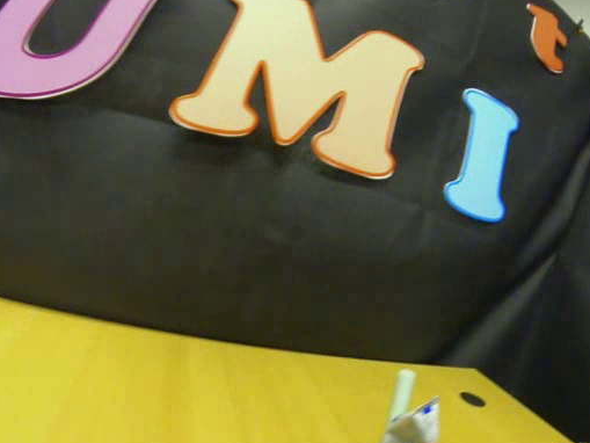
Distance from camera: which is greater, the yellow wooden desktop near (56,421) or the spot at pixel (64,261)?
The spot at pixel (64,261)
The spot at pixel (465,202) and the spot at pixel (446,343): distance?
32.2 cm
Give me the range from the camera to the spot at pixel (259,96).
49.2 cm
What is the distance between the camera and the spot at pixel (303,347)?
56.3 cm
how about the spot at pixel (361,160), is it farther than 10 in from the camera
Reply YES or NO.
YES
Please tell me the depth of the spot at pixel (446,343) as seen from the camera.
65.8 cm
